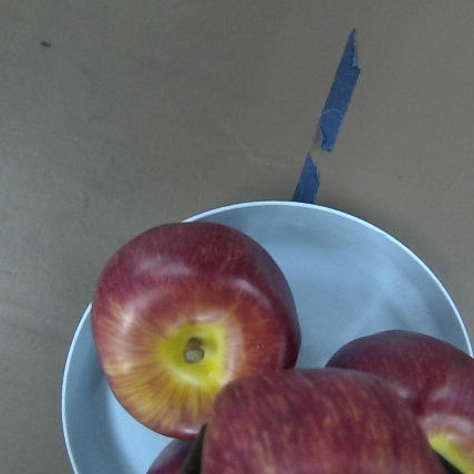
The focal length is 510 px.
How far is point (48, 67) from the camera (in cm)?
22.1
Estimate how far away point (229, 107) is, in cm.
22.7
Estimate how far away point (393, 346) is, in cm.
19.8
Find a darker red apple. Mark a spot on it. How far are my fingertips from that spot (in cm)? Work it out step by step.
Where the fingertips would meet: pixel (307, 450), depth ~ 16.0 cm
Darker red apple: pixel (315, 449), depth ~ 11.3 cm
Forward = object depth - fingertip depth = 11.3 - 16.0 = -4.7 cm
Right of the fingertips ~ -0.2 cm
Down from the fingertips ~ -1.7 cm
Total distance = sqrt(forward**2 + right**2 + down**2) = sqrt((-4.7)**2 + (-0.2)**2 + (-1.7)**2) = 5.0 cm
